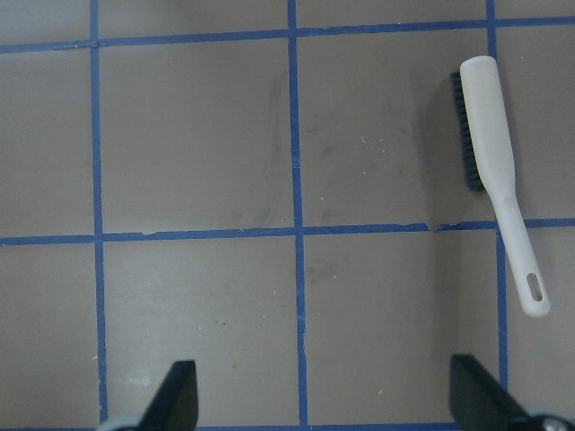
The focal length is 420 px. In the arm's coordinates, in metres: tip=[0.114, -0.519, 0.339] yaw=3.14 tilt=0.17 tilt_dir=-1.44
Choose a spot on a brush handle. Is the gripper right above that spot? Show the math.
Brush handle: at (534, 300)
Where the gripper would land: (309, 283)
Gap right in the picture ~ 0.215 m
Gap up in the picture ~ -0.014 m
Picture right, in the arm's axes = (cos(yaw), sin(yaw)) = (cos(3.14), sin(3.14)) = (-1.000, 0.002)
Picture up, in the arm's axes = (-sin(yaw), cos(yaw)) = (-0.002, -1.000)
Move = gap right * picture right + gap up * picture up = 0.215 * (-1.000, 0.002) + (-0.014) * (-0.002, -1.000) = (-0.215, 0.014) m
New position = tip + move = (0.114, -0.519) + (-0.215, 0.014) = (-0.101, -0.505) m
Distance to move = sqrt((-0.215)**2 + 0.014**2) = 0.215 m
Lined up (within 0.02 m)? 0.215 >= 0.02, so no
